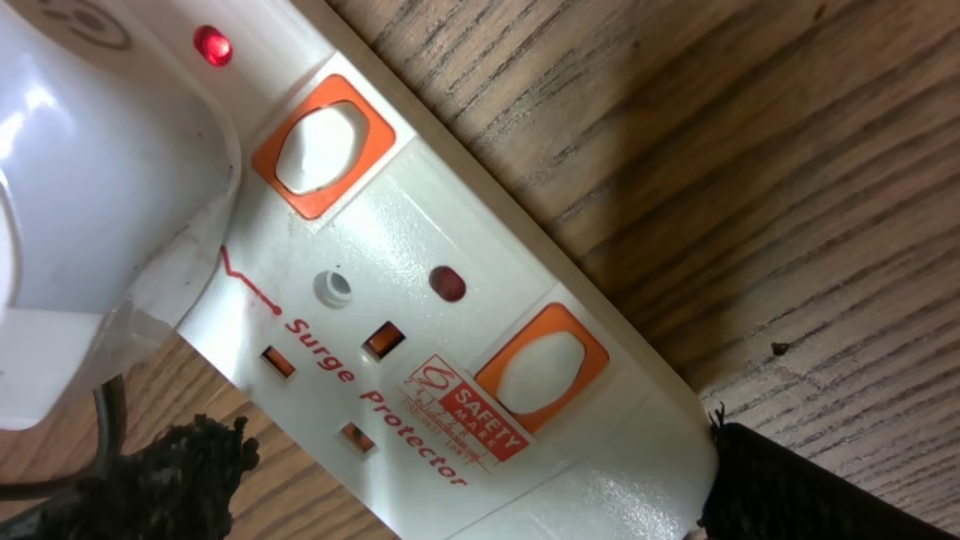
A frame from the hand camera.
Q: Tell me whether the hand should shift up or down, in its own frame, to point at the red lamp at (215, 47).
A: up
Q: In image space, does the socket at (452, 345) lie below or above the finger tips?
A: above
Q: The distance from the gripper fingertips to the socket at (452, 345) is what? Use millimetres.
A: about 22 mm
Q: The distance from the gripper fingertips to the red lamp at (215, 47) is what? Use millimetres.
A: about 85 mm
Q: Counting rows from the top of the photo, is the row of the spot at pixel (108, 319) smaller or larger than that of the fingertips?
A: smaller
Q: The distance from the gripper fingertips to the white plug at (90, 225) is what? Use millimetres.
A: about 71 mm
